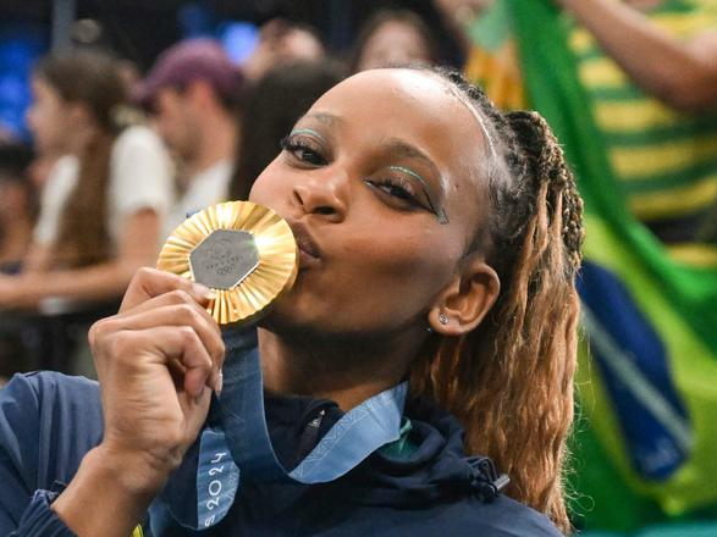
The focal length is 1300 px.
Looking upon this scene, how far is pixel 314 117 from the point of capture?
150 cm

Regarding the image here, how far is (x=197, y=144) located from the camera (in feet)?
12.0

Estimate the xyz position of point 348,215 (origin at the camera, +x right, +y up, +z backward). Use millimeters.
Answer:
(-11, 58, -1415)

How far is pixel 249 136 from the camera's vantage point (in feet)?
9.35

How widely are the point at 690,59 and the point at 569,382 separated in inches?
48.2

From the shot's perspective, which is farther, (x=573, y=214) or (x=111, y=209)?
(x=111, y=209)

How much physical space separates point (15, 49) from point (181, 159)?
2.73m

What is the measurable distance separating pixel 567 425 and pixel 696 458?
111cm

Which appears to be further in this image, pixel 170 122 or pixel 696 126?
pixel 170 122

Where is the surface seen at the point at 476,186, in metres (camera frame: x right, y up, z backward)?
(0.14, 0.10, -1.55)

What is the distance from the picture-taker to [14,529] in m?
1.33

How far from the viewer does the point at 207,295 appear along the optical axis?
129 cm

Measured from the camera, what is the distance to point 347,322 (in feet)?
4.67

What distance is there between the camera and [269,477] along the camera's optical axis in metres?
1.37

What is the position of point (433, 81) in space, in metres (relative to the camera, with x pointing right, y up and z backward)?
(0.09, 0.22, -1.56)

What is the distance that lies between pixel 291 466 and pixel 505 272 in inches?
15.5

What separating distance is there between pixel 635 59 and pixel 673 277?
0.46 metres

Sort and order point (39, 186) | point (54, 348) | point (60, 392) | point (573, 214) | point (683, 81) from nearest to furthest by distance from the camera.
point (60, 392), point (573, 214), point (683, 81), point (54, 348), point (39, 186)

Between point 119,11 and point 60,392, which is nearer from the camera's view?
point 60,392

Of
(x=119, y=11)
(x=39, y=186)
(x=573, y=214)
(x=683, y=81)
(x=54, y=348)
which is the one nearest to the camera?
(x=573, y=214)

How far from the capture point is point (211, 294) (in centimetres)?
130

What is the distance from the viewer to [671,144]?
9.16 ft

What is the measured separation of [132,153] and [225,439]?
2246 mm
